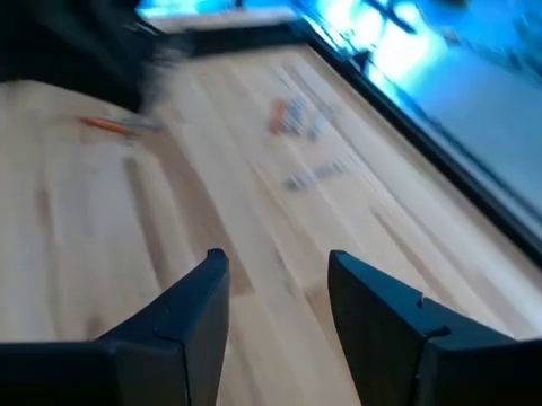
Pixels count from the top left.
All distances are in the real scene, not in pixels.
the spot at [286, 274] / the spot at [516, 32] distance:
378.4 centimeters
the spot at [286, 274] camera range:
38.5 centimeters
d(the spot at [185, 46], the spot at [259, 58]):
13.4 centimeters
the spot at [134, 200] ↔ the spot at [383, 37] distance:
295.9 centimeters
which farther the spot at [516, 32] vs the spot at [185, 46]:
the spot at [516, 32]
